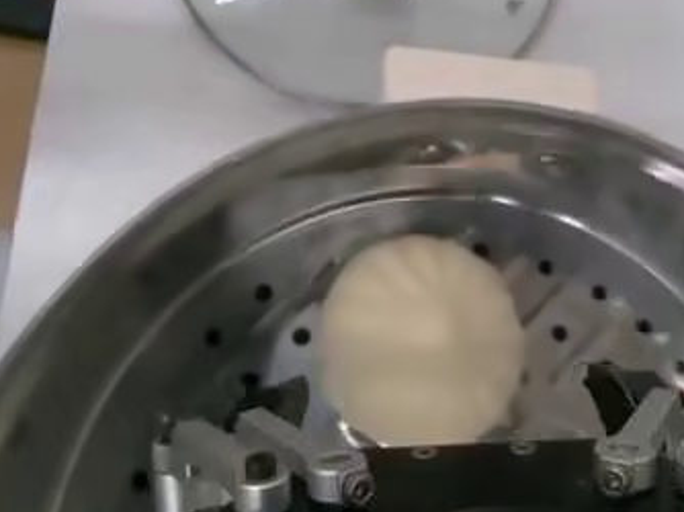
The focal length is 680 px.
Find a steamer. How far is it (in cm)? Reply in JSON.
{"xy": [62, 394], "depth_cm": 19.5}
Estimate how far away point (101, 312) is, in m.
0.202
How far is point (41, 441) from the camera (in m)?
0.192
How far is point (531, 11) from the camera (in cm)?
46.1
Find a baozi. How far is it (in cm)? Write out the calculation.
Position in the image: (420, 332)
Edges: (319, 337), (524, 344)
Size in pixels = √((524 - 319)² + (344 - 337)²) = 205 px
True size ≈ 7.0 cm
Distance from the camera = focal length × true size / size in pixels = 680 × 7.0 / 205 = 23.2 cm
